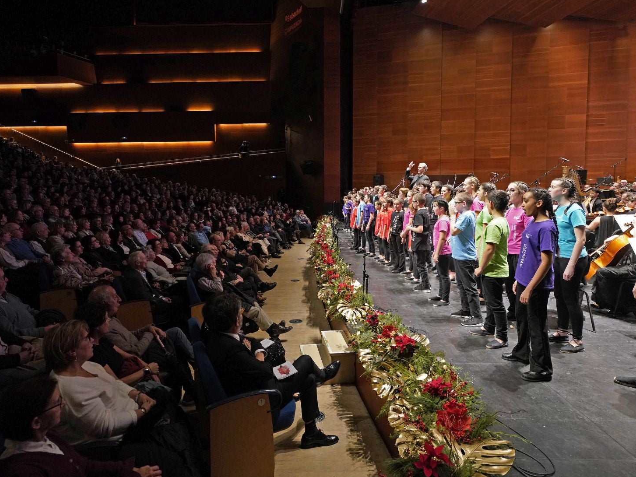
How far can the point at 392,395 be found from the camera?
2.50 m

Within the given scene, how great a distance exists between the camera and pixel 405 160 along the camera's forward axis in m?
15.8

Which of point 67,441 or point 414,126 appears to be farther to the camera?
point 414,126

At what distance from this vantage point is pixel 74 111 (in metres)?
19.5

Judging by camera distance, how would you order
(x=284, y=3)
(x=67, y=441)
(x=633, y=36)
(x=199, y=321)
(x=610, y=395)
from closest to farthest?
(x=67, y=441) → (x=610, y=395) → (x=199, y=321) → (x=633, y=36) → (x=284, y=3)

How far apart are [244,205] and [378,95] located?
21.9ft

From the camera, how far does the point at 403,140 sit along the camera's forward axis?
51.9 ft

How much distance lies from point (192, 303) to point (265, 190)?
608 inches

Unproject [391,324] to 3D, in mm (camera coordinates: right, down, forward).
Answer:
(550, 645, 3197)

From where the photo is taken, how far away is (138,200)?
37.0ft

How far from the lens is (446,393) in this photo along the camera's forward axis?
7.39 feet

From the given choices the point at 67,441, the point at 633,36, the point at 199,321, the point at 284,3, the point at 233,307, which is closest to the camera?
the point at 67,441

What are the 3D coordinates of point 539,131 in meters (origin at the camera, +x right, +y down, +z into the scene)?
(7.66, -3.72, 14.69)

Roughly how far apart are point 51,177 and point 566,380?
13086 mm

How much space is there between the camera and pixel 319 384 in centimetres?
340

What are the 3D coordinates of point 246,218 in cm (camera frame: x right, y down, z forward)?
(-200, -57, 1190)

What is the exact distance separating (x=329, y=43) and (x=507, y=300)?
1333 centimetres

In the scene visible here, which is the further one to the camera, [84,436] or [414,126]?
[414,126]

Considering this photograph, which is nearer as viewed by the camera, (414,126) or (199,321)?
(199,321)

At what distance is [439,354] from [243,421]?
131 cm

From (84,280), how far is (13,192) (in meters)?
5.83

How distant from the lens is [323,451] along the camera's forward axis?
2.70 m

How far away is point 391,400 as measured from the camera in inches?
96.8
